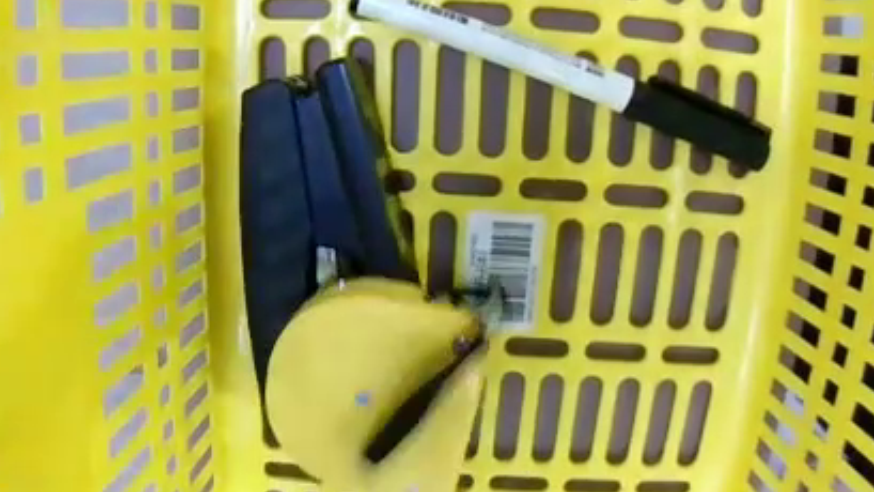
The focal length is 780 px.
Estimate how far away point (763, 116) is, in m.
0.222
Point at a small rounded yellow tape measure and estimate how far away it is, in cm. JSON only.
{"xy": [366, 341], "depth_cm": 20.6}
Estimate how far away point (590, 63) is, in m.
0.214
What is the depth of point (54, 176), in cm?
15.4
